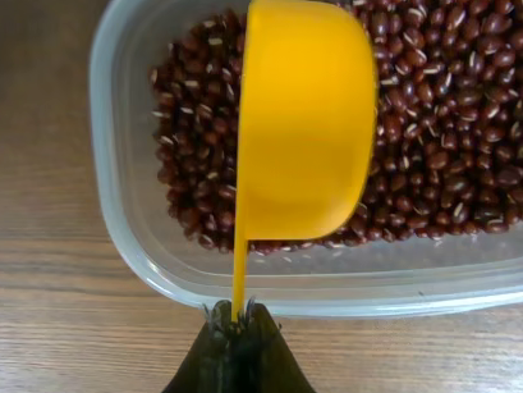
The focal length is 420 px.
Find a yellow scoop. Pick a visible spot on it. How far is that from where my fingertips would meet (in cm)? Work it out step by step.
Where the fingertips would meet: at (244, 323), depth ≈ 9.5 cm
Yellow scoop: at (310, 71), depth ≈ 9.8 cm
Forward = object depth - fingertip depth = 9.8 - 9.5 = 0.3 cm
Right of the fingertips ≈ 1.5 cm
Down from the fingertips ≈ -5.8 cm
Distance = √(forward² + right² + down²) = √(0.3² + 1.5² + (-5.8)²) = 6.0 cm
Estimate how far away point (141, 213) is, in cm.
14.5
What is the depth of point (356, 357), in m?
0.191
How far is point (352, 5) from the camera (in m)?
0.148
